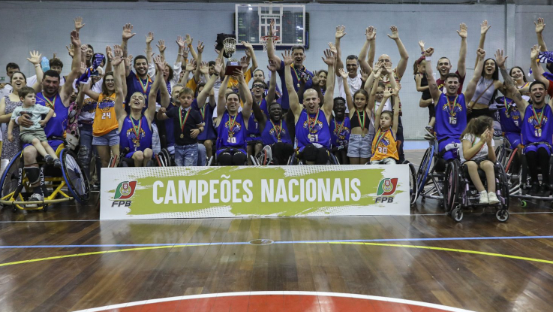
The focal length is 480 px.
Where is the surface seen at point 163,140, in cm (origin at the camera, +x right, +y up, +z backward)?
(-141, 19, -613)

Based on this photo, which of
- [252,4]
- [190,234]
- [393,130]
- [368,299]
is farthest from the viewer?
[252,4]

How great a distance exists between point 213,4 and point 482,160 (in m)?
12.4

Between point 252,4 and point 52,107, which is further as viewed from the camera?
point 252,4

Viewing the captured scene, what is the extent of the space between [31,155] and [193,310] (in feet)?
11.6

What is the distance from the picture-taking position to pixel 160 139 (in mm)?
6151

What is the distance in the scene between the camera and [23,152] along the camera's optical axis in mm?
5211

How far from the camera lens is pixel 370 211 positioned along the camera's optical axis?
15.9 feet

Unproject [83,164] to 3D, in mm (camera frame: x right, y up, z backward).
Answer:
(-2423, -99, -6193)

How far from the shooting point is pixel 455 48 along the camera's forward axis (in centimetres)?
1548

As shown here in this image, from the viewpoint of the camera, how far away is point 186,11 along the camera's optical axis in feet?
50.0

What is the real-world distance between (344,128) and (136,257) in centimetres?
319

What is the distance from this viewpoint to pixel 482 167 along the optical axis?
4.45 meters

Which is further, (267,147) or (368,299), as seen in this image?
(267,147)

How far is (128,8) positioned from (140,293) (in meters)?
14.1

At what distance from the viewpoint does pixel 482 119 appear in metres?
4.52

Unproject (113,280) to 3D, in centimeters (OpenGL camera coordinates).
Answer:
(-99, -75, -301)

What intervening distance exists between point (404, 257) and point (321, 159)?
84.5 inches

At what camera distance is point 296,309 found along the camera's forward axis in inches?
97.6

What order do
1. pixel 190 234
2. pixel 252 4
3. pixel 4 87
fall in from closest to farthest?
pixel 190 234
pixel 4 87
pixel 252 4

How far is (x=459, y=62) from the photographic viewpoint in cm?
597

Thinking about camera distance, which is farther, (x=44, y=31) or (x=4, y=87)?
(x=44, y=31)

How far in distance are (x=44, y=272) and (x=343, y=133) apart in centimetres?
369
